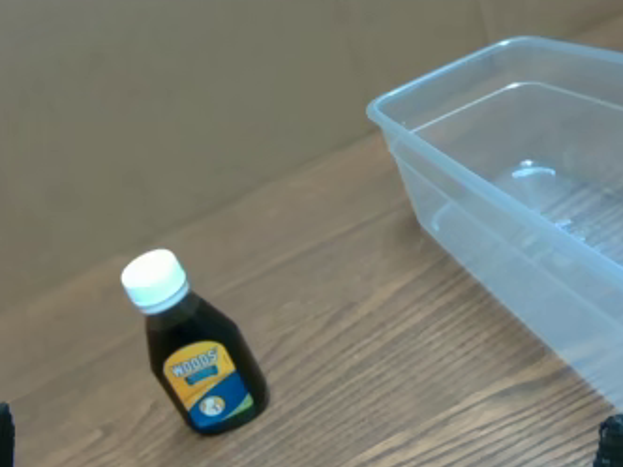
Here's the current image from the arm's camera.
| camera distance difference pixel [141, 402] vs pixel [528, 250] | 12 cm. |
| closest to lens, pixel [586, 364] or pixel [550, 162] | Pixel [586, 364]. |
| pixel [321, 212] depth estimate | 53 cm. |
| pixel [147, 222] depth | 61 cm. |
| pixel [0, 421] distance from viewpoint | 9 cm. |
| distance from pixel [147, 222] to pixel [550, 162] | 38 cm. |
